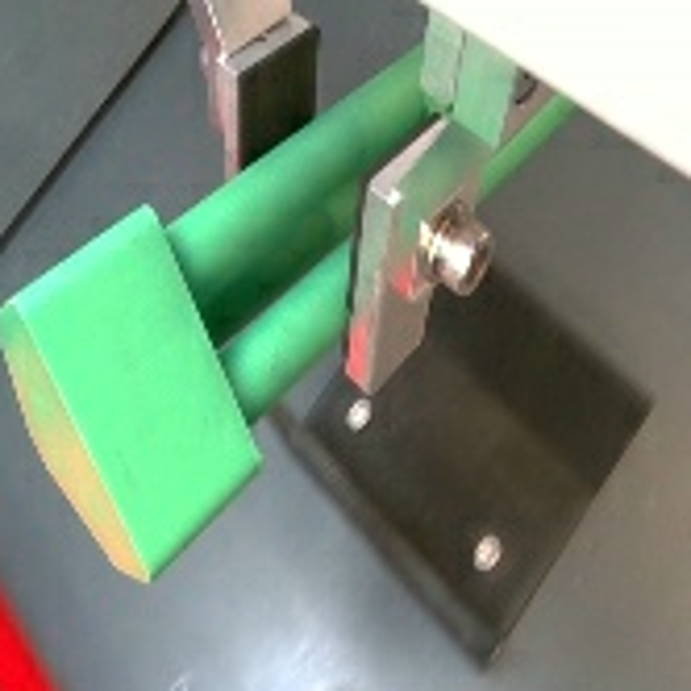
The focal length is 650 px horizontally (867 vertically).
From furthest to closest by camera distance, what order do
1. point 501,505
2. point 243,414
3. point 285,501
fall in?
point 285,501
point 501,505
point 243,414

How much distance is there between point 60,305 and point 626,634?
26.2 cm

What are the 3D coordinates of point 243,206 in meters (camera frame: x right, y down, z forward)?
(-0.021, -0.021, 0.132)

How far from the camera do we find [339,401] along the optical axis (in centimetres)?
32.3

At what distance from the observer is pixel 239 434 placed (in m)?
0.117

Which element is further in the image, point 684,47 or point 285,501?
point 285,501

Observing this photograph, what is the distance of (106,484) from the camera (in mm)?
101

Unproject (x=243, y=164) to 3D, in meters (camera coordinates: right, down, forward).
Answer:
(-0.023, -0.031, 0.150)

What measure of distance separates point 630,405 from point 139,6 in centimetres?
32.6

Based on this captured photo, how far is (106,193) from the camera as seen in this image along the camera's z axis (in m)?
0.392

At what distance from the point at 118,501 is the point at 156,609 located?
233mm

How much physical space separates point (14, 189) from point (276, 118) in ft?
0.991

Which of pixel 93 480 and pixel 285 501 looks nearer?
pixel 93 480

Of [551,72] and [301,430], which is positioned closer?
[551,72]

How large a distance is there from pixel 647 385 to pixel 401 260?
0.738 ft

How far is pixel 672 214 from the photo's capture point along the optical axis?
13.11 inches

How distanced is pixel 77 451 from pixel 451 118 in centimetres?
8.3

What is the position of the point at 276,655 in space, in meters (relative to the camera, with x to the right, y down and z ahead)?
(-0.032, 0.110, 0.298)

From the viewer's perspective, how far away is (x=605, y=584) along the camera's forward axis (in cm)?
28.7

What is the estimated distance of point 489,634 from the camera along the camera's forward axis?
229 millimetres

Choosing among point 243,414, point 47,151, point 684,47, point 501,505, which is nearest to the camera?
point 684,47

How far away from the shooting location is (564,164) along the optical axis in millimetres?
350

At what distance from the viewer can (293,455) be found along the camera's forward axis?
31.9cm
